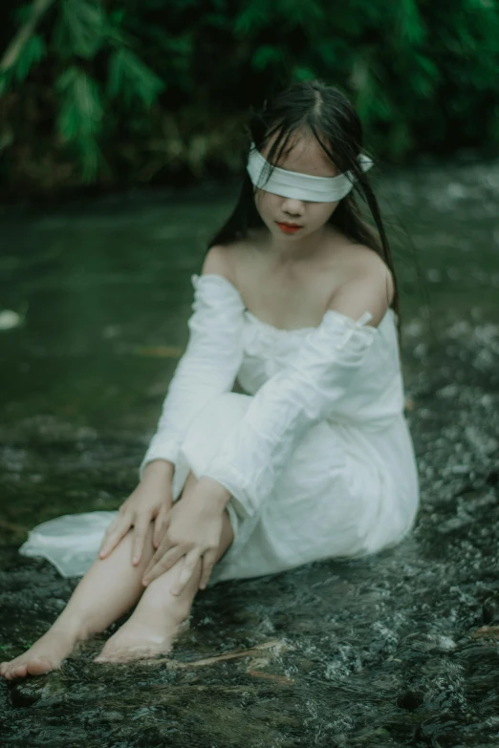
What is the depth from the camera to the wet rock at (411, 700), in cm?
171.9
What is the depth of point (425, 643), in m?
1.97
